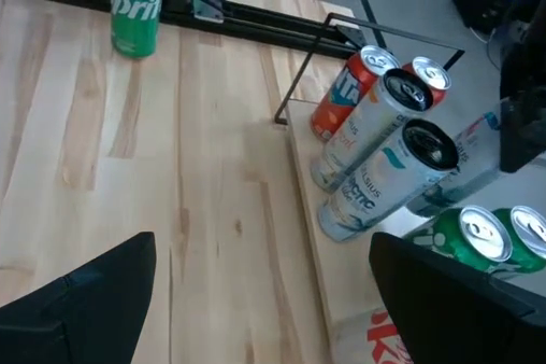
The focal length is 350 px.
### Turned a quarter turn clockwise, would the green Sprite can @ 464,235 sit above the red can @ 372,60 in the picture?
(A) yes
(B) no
B

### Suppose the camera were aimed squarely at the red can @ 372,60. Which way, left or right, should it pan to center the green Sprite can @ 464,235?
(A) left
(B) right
B

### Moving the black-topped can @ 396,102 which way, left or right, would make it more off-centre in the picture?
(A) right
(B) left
A

